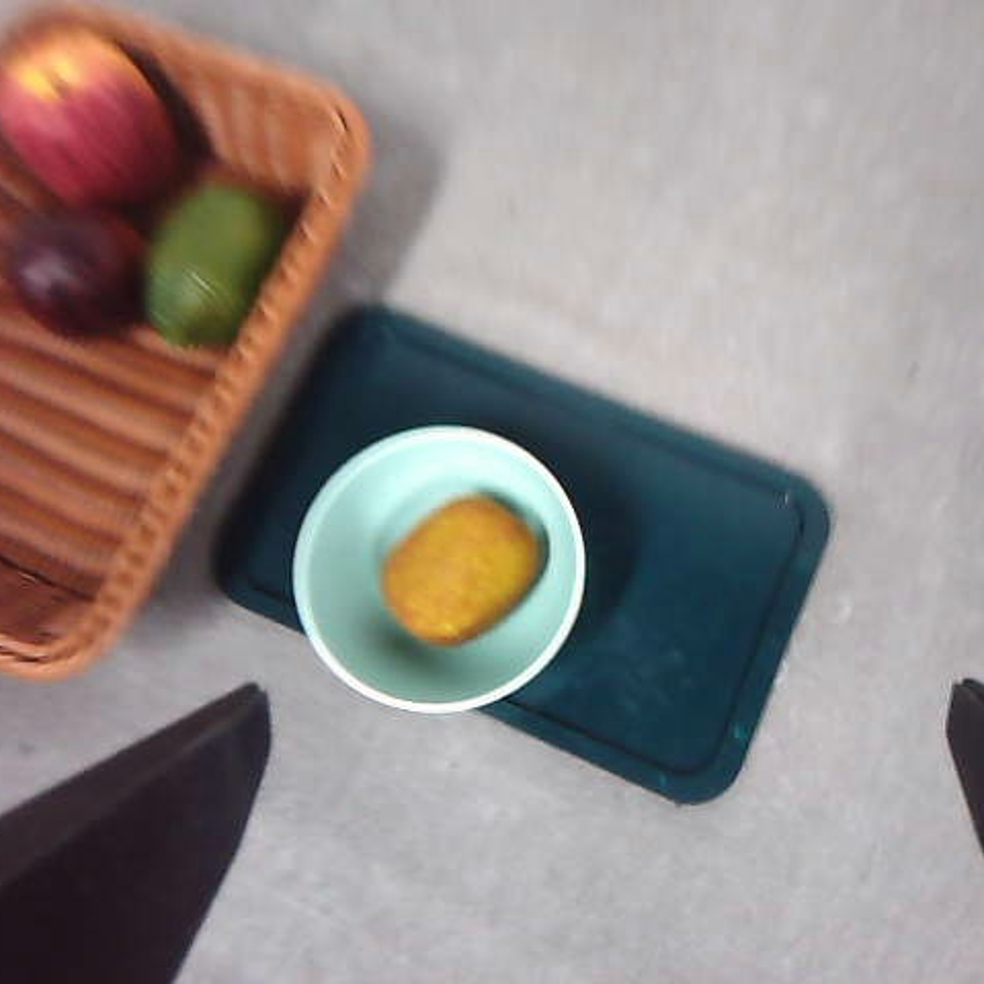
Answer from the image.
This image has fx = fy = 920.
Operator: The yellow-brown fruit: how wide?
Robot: 68 millimetres.
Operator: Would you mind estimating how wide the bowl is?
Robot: 122 millimetres.
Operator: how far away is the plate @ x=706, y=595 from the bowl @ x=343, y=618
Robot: 166 millimetres.
